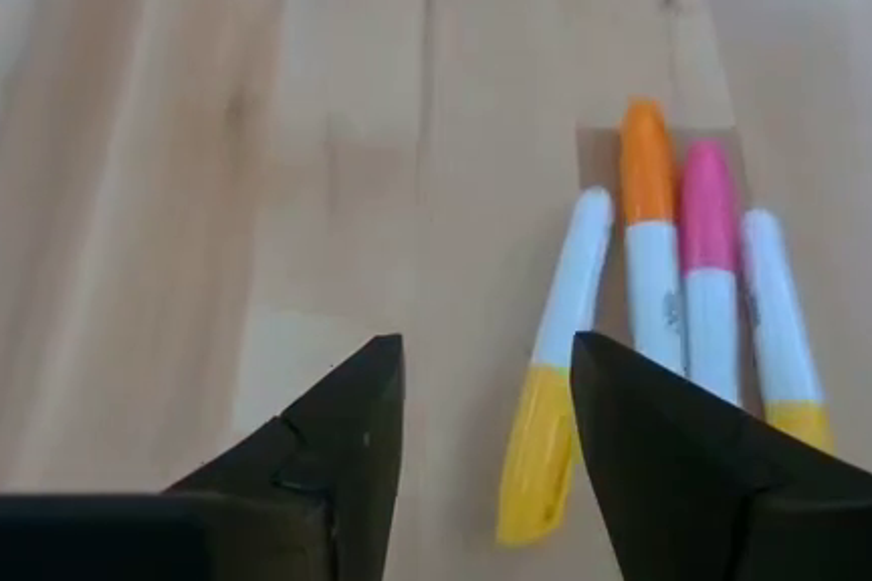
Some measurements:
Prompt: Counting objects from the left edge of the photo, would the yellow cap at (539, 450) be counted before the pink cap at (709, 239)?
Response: Yes

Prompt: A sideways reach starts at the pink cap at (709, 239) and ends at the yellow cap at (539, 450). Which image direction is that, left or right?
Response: Left

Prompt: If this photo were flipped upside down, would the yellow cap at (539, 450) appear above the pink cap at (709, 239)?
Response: Yes

